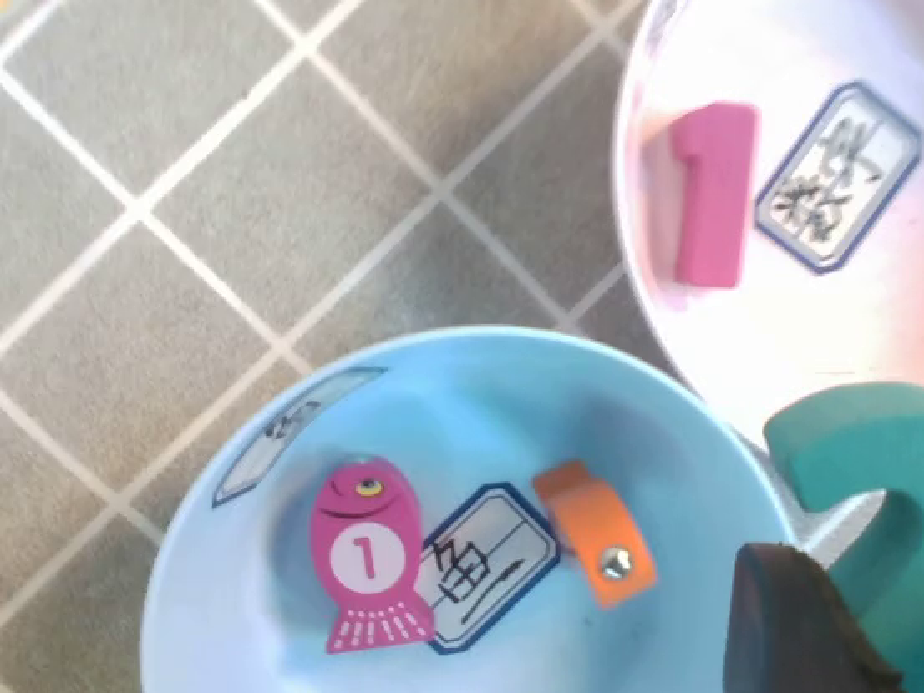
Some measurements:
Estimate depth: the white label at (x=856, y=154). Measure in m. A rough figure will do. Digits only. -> 0.22
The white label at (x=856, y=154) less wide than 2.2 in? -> Yes.
